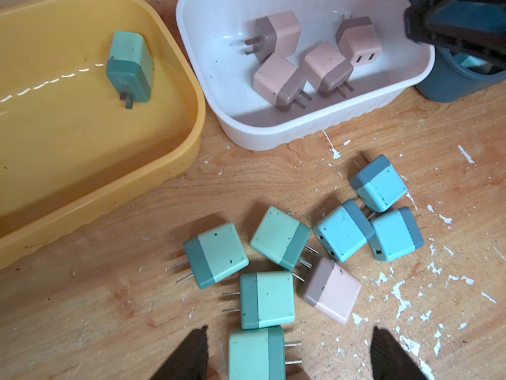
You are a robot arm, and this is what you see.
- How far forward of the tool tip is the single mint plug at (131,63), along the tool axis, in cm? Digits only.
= 19.9
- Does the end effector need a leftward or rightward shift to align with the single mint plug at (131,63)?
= left
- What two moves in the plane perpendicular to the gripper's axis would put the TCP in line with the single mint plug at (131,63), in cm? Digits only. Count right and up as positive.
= [-13.9, 7.7]
